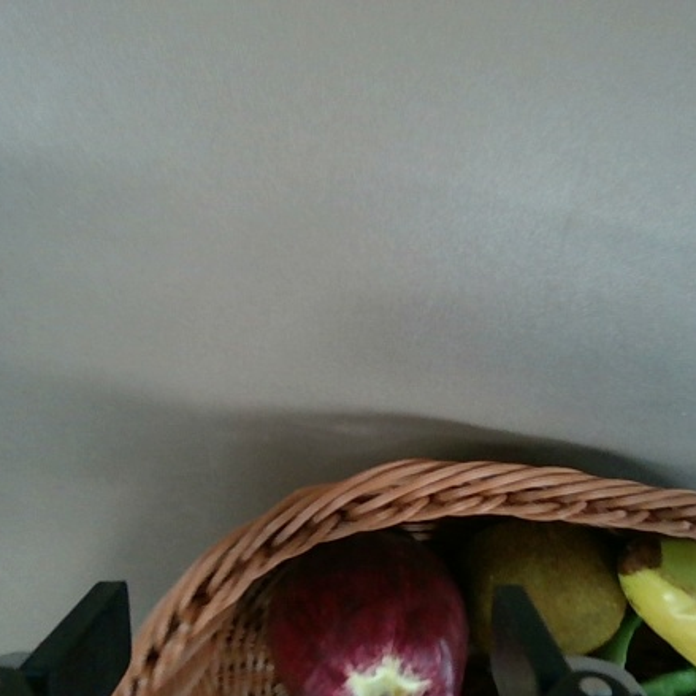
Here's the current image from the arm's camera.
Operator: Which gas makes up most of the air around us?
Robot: Nitrogen
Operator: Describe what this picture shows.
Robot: A woven brown basket holding a dark red fruit and some green and yellow produce sits against a plain grey surface, with black gripper fingers at the bottom edge.
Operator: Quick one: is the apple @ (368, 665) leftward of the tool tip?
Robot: Nope.
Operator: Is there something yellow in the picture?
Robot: Yes, at the right side
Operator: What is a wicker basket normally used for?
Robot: Holding or carrying things
